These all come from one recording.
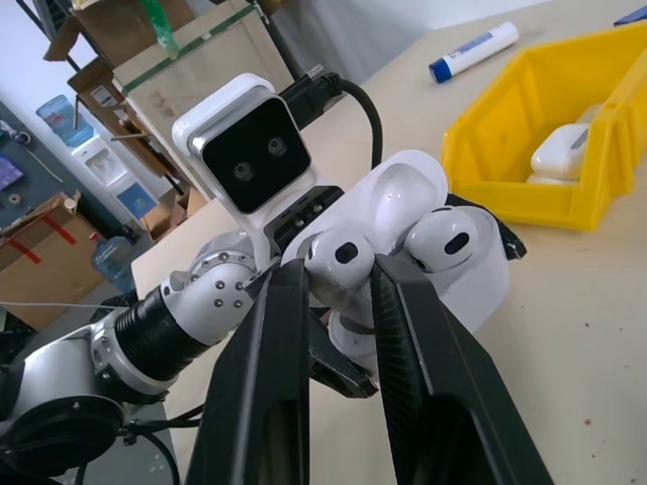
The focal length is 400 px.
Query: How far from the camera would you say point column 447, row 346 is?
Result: Approx. 65 mm
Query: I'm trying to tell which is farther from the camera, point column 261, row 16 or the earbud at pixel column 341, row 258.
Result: Point column 261, row 16
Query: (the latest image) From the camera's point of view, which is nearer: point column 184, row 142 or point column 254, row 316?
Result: Point column 254, row 316
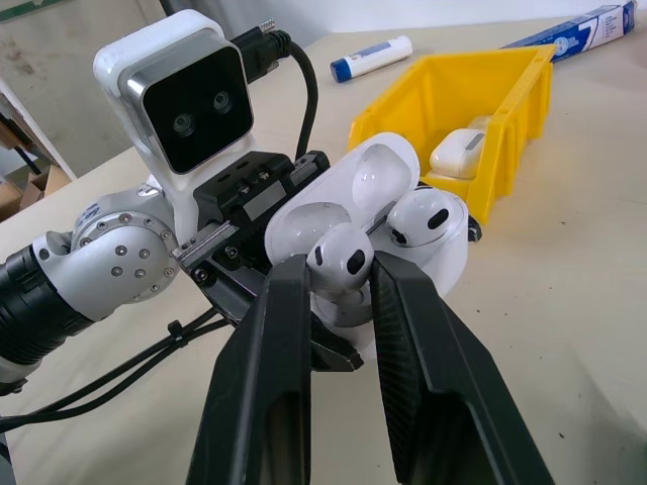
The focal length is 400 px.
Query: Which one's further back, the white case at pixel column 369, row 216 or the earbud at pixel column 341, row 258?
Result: The white case
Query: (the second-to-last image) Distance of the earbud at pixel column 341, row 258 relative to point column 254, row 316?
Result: Approx. 33 mm
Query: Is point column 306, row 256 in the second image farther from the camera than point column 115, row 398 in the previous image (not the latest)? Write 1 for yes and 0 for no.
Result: 0
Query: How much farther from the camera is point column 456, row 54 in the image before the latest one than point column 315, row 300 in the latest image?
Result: 530 mm
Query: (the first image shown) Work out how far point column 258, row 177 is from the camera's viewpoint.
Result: Approx. 182 mm
